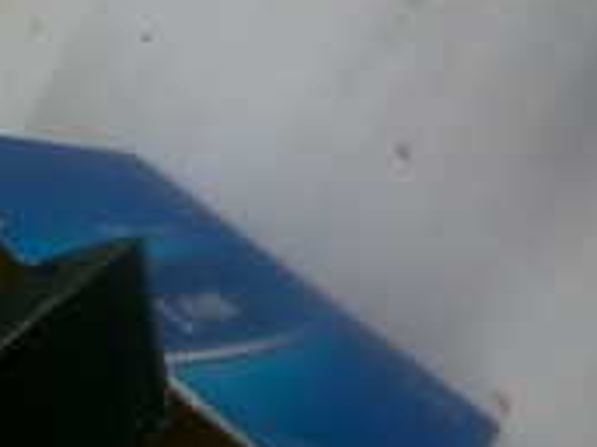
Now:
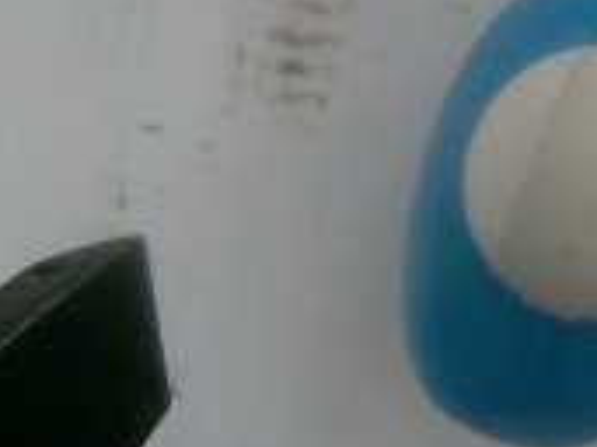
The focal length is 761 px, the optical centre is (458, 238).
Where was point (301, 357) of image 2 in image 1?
[515, 157]
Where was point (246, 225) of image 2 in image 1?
[506, 43]
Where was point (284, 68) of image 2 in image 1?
out of view
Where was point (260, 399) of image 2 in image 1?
[471, 179]
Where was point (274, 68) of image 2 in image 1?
out of view
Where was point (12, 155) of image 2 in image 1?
out of view
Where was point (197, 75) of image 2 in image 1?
out of view
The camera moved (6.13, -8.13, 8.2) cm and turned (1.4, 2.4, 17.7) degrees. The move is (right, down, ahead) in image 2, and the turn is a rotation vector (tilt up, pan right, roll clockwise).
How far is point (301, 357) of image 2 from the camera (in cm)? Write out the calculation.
Same point in image 1: (515, 157)
Lens distortion: small
Corrected for the turn = (515, 157) rotated by (-1.4, -2.4, -17.7) degrees = (459, 167)
Parallax in y = 167 − 357 = -190 px
Pixels from centre = 167 − 238 = -71 px
Depth = (focal length × move down − pixels from centre × move ahead) ÷ parallax = (761 × (-8.13) − (-71) × 8.2) ÷ (-190) = (-6186.93 − (-582.2)) ÷ (-190) = -5604.73 ÷ (-190) = 29.5 cm
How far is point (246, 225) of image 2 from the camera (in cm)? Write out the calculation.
Same point in image 1: (506, 43)
Lens distortion: small
Corrected for the turn = (506, 43) rotated by (-1.4, -2.4, -17.7) degrees = (416, 62)
Parallax in x = 416 − 246 = 170 px
Pixels from centre = 416 − 458 = -42 px
Depth = (focal length × move right − pixels from centre × move ahead) ÷ parallax = (761 × 6.13 − (-42) × 8.2) ÷ 170 = (4664.93 − (-344.4)) ÷ 170 = 5009.33 ÷ 170 = 29.5 cm
